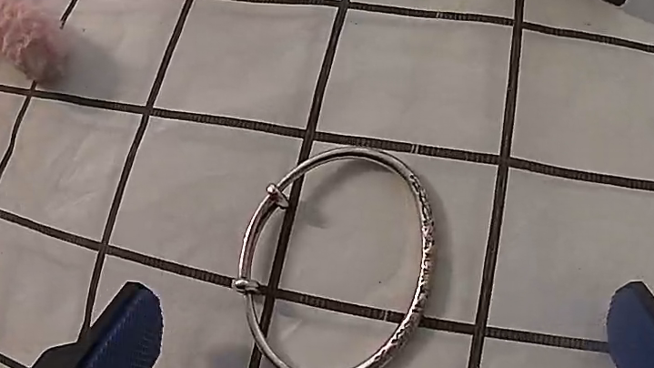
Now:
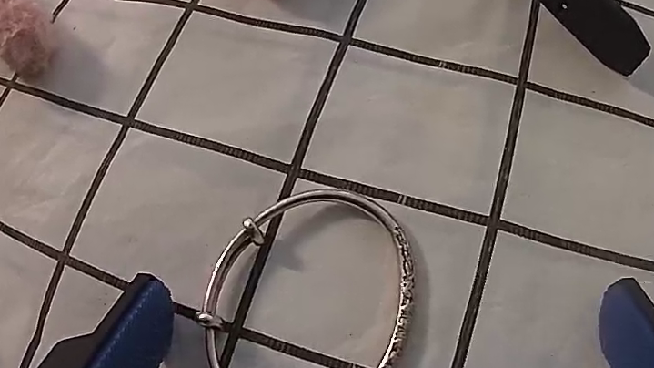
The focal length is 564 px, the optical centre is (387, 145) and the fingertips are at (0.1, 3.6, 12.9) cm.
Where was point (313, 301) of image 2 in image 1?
[341, 254]
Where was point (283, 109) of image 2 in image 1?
[292, 78]
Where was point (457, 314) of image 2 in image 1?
[479, 251]
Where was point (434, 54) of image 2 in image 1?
[431, 5]
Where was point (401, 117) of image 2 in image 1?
[406, 69]
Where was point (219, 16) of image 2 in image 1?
out of view
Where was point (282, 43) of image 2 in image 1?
[284, 15]
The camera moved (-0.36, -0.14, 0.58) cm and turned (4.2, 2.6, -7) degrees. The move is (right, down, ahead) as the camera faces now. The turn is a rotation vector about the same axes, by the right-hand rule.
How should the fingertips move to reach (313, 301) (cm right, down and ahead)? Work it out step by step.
Same point in image 1: (341, 254)
Lens distortion: too large to triangulate
Depth by eye ~ 11.5 cm
Right of the camera ~ -1.6 cm
Down from the camera ~ 3.3 cm
From the fingertips = (right, down, depth) - fingertips = (-1.6, 3.3, 11.5) - (0.1, 3.6, 12.9) = (-1.7, -0.3, -1.4) cm
Between the fingers? yes
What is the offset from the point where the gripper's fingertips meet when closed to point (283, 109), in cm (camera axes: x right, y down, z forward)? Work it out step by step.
Same point in image 1: (292, 78)
Lens distortion: small
Corrected for the turn = (292, 78) rotated by (-4.2, -2.6, 7) degrees = (273, 107)
Parallax in x = 273 - 283 = -10 px
Pixels from centre = 273 - 387 = -114 px
Depth = (focal length * move right - pixels from centre * move ahead) / parallax = (564 * (-0.36) - (-114) * 0.58) / (-10) = (-203.04 - (-66.12)) / (-10) = -136.92 / (-10) = 13.7 cm
Right of the camera = (x - centre x) * depth / focal length = (283 - 387) * 13.7 / 564 = -2.5 cm
Down from the camera = (y - centre y) * depth / focal length = (109 - 145) * 13.7 / 564 = -0.9 cm
From the fingertips = (right, down, depth) - fingertips = (-2.5, -0.9, 13.7) - (0.1, 3.6, 12.9) = (-2.6, -4.5, 0.8) cm
Between the fingers? no
